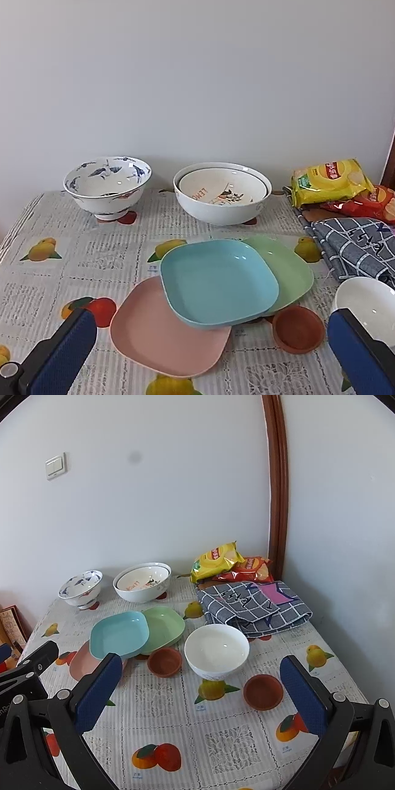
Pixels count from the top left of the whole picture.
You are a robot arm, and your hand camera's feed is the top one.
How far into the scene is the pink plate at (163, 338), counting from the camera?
0.313 meters
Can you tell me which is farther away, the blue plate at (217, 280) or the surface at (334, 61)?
the surface at (334, 61)
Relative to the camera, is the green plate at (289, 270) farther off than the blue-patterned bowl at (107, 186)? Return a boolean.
false
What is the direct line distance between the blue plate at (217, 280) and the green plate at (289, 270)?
0.131 meters
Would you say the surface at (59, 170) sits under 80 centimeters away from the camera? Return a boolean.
true
